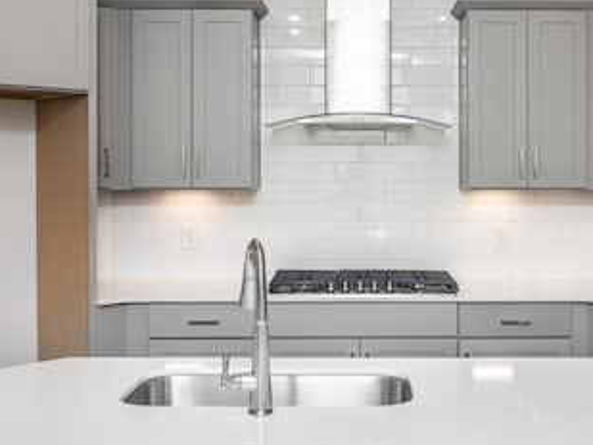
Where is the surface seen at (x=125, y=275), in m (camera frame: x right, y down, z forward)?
(-0.89, 0.27, 4.44)

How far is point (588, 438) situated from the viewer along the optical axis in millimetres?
1631

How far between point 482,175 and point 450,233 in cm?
43

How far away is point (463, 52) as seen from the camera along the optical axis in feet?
13.4

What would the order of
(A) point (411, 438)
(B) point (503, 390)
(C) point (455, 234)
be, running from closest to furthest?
(A) point (411, 438)
(B) point (503, 390)
(C) point (455, 234)

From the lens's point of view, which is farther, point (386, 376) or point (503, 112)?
point (503, 112)

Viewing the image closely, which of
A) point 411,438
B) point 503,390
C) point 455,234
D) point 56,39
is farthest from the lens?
point 455,234

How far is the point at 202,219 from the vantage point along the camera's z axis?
4.39 meters

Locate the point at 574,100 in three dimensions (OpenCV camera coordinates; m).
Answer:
(1.35, -0.59, 3.89)

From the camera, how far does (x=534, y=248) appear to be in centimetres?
428

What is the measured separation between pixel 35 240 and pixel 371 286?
64.0 inches

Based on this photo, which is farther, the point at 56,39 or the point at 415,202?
the point at 415,202

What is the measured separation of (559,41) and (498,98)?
0.40 metres

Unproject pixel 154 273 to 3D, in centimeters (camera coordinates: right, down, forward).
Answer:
(-74, 26, 442)

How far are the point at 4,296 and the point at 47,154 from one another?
70 cm

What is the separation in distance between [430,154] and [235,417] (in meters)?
2.71

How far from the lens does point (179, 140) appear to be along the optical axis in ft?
13.2

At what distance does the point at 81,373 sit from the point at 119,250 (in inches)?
86.2

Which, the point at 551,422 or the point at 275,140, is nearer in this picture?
the point at 551,422

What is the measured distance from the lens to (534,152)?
3.94 metres

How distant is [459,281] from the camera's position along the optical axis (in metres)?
4.27

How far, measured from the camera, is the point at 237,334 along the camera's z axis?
12.3 feet

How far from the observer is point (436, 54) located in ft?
13.9
